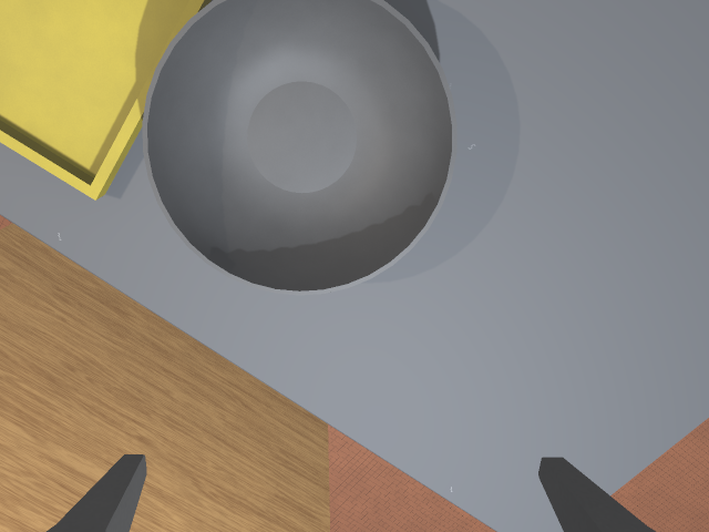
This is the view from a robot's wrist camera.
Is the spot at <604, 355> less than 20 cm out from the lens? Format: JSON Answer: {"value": false}
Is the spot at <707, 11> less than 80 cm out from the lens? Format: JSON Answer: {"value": true}
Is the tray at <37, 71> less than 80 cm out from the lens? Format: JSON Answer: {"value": true}
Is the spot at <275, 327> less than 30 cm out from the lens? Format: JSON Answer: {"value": false}
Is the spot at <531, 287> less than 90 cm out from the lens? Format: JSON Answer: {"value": true}
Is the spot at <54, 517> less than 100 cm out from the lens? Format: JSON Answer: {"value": true}
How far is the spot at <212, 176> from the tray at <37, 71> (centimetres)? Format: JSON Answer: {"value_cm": 13.5}
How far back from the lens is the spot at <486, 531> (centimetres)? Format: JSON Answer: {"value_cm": 152.8}
